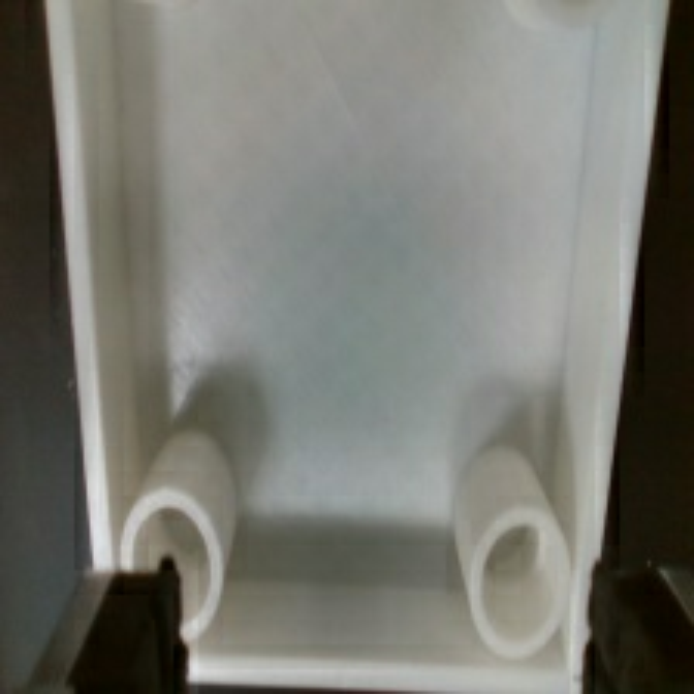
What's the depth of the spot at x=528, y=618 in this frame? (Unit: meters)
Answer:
Approx. 0.171m.
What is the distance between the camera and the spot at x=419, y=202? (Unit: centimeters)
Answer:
Approx. 16.5cm.
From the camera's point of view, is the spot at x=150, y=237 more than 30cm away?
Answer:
No.
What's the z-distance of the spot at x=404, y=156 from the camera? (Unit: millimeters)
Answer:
Approx. 162mm.
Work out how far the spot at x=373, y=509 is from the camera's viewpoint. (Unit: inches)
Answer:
Approx. 7.3in.
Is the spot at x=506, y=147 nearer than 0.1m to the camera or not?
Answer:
No.
